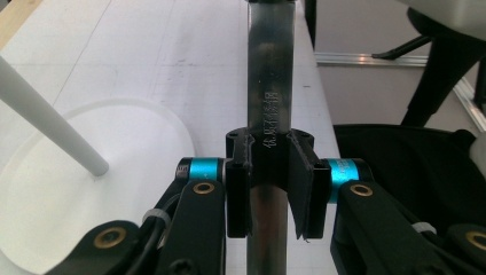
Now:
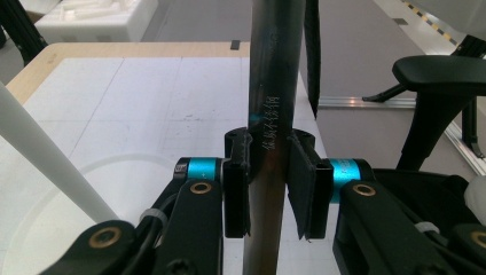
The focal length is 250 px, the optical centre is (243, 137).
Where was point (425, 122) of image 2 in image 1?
[438, 72]
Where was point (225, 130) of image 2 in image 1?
[219, 76]
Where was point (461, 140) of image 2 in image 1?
[472, 101]
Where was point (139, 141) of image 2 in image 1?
[128, 86]
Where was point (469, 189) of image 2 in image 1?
[476, 144]
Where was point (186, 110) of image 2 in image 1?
[178, 55]
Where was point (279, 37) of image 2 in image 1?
moved
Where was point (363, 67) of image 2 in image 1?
[376, 21]
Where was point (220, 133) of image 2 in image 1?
[214, 79]
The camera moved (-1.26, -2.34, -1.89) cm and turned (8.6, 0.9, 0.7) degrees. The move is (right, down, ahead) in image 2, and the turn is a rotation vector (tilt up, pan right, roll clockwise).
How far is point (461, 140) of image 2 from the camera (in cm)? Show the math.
Same point in image 1: (472, 101)
Lens distortion: small
Corrected for the turn = (472, 101) rotated by (-8.6, -0.9, -0.7) degrees = (462, 136)
Shift in y = 136 - 140 = -4 px, too small to triangulate
Depth by eye: about 125.5 cm
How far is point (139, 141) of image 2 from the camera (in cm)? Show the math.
Same point in image 1: (128, 86)
Lens distortion: small
Corrected for the turn = (128, 86) rotated by (-8.6, -0.9, -0.7) degrees = (125, 125)
Shift in y = 125 - 141 = -16 px
Pixels from centre = 125 - 137 = -12 px
Depth = (focal length * move down - pixels from centre * move ahead) / shift = (250 * (-2.34) - (-12) * (-1.89)) / (-16) = (-585 - 22.68) / (-16) = -607.68 / (-16) = 38.0 cm
